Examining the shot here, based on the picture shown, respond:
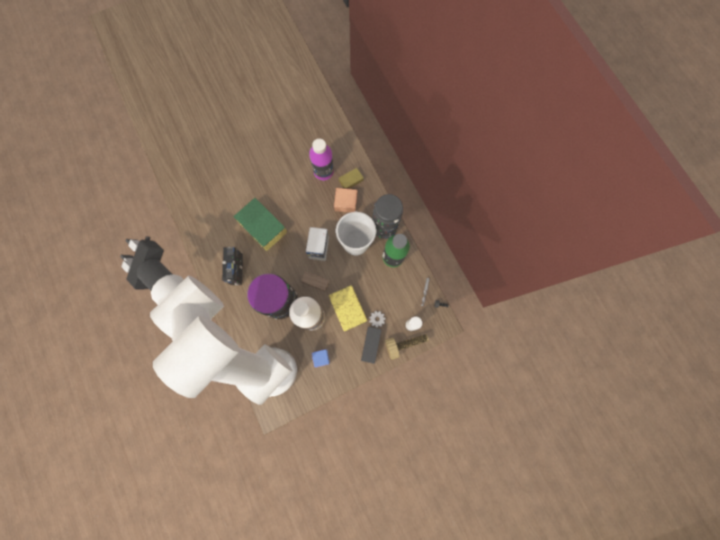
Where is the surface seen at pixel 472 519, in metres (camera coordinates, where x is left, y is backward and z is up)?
(-0.437, -1.447, -0.966)

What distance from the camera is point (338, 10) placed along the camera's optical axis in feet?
6.320

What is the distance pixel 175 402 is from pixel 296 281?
3.218 ft

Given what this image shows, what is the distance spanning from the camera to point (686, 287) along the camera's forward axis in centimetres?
164.6

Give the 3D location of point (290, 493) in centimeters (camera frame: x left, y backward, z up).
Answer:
(27.2, -145.9, -87.2)

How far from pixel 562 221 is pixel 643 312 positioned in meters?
1.088

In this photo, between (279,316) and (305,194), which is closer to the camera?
(279,316)

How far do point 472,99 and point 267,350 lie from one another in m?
0.824

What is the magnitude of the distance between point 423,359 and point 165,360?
1.200 metres

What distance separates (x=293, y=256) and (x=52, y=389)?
4.401ft

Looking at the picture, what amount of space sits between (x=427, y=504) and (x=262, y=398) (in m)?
1.068

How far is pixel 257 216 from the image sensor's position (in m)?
0.925

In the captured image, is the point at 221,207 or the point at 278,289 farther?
the point at 221,207

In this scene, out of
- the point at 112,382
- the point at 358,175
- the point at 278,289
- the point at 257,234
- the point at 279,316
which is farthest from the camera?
the point at 112,382

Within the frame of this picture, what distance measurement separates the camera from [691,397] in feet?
5.086

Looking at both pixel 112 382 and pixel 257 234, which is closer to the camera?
pixel 257 234

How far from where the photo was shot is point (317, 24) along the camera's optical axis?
1907 millimetres

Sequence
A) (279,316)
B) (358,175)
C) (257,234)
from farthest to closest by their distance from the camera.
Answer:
(358,175), (257,234), (279,316)

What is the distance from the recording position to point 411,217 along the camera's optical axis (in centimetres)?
169.9

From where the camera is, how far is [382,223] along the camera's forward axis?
843 millimetres

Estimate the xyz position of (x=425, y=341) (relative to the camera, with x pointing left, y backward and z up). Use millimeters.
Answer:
(-153, -879, -168)

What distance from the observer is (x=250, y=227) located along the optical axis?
91.9 cm

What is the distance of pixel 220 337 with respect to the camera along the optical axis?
1.825 ft
